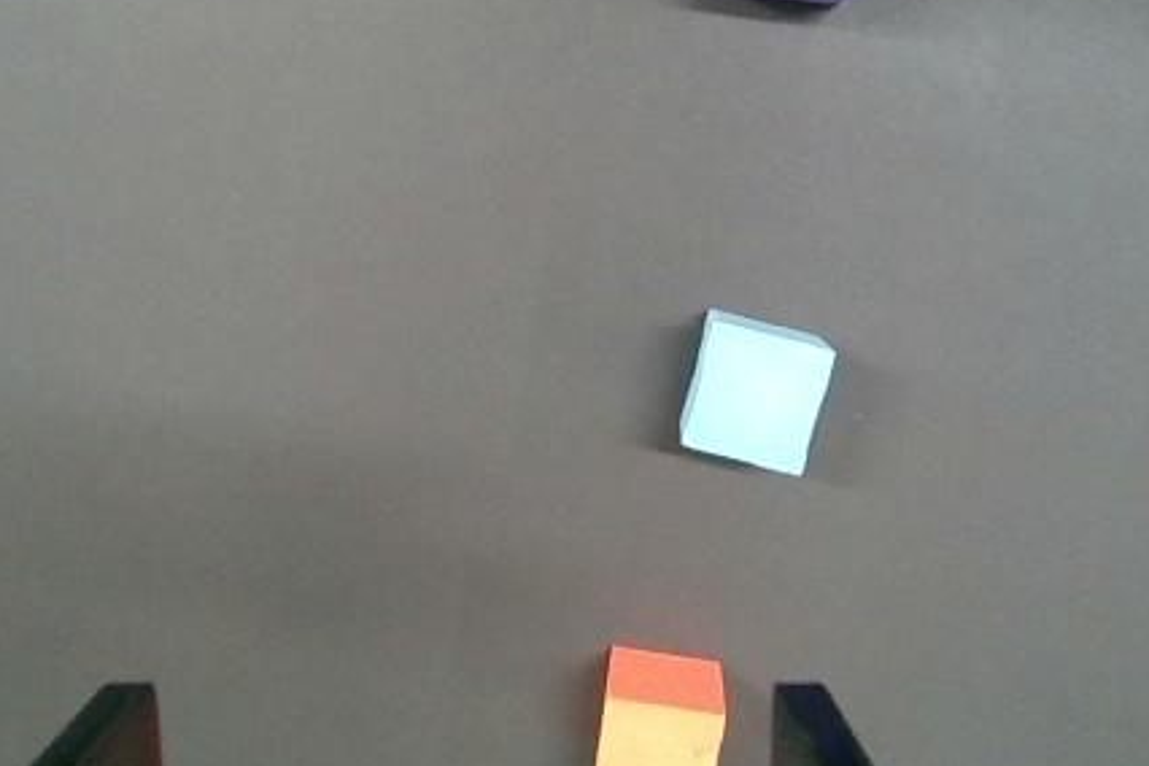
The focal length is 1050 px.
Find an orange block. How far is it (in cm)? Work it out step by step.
Location: (662, 732)
Endpoints: (599, 728), (721, 746)
Size in pixels = √((721 - 599)² + (746 - 728)²) = 123 px
Physical size ≈ 6.1 cm
Distance from the camera = focal length · physical size / size in pixels = 1050 · 6.1 / 123 = 52.1 cm
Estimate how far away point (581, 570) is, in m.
0.572
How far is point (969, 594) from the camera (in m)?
0.545
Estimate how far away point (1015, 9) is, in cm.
50.2
